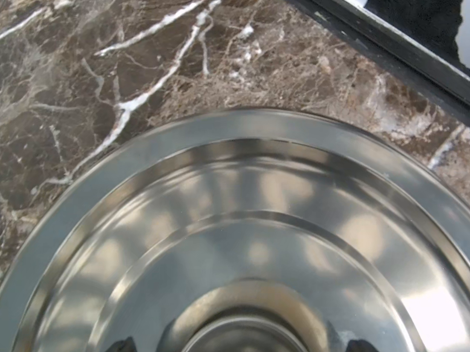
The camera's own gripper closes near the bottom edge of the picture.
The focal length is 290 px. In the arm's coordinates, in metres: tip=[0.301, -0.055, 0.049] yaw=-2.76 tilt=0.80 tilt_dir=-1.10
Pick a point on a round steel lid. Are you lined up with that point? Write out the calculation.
Round steel lid: at (261, 211)
Spot straight below the gripper: (246, 334)
Offset right in the picture ≈ 0.008 m
Offset up in the picture ≈ 0.054 m
Picture right, in the arm's axes = (cos(yaw), sin(yaw)) = (cos(-2.76), sin(-2.76)) = (-0.928, -0.372)
Picture up, in the arm's axes = (-sin(yaw), cos(yaw)) = (0.372, -0.928)
Move = offset right × picture right + offset up × picture up = 0.008 × (-0.928, -0.372) + 0.054 × (0.372, -0.928) = (0.013, -0.053) m
New position = tip + move = (0.301, -0.055) + (0.013, -0.053) = (0.314, -0.108) m
Length of the move = √(0.013² + (-0.053)²) = 0.055 m
Lined up (within 0.02 m)? 0.055 ≥ 0.02, so no
